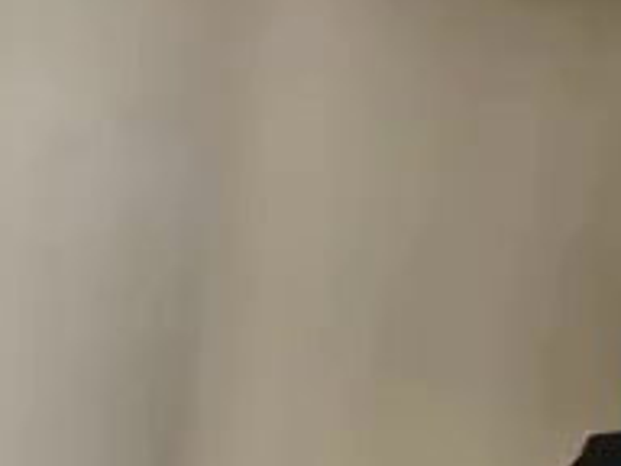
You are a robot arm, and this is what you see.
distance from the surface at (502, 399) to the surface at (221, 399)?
5.8 cm.

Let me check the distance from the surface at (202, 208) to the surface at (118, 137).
2.5 cm.

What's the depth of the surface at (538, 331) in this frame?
22.1 cm.

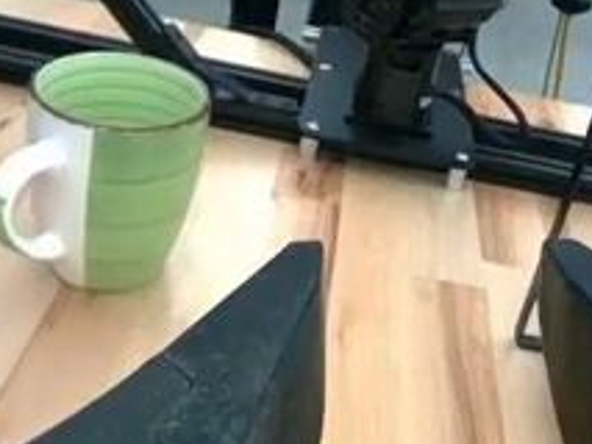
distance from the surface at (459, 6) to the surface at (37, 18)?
37.0 cm.

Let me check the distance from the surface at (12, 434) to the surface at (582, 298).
35.5 cm.

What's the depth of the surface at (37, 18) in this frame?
75.0 cm.

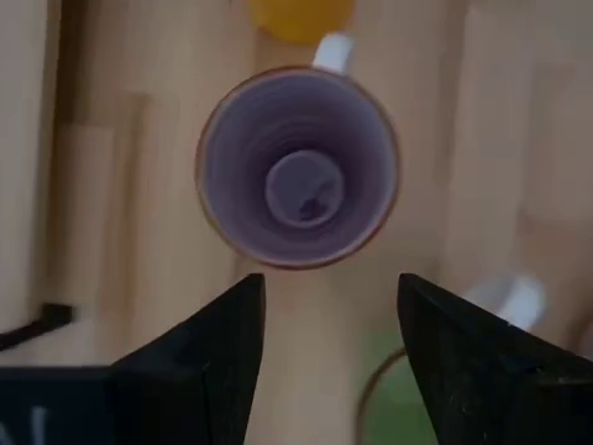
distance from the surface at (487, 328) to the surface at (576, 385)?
2.5 cm.

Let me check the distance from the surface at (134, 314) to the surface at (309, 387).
12.8 cm.

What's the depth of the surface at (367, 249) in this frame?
26.6 cm.

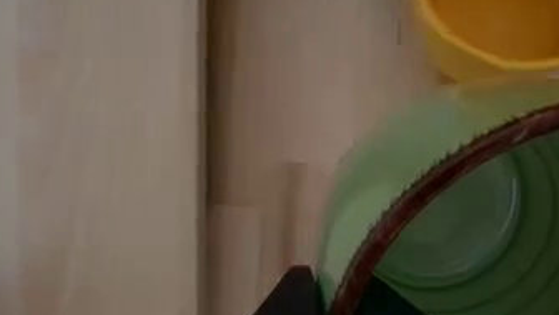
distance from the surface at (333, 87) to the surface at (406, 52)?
4.2 cm.

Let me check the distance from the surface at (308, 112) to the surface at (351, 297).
21.8 cm.

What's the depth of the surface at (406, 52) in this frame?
28.9 cm.

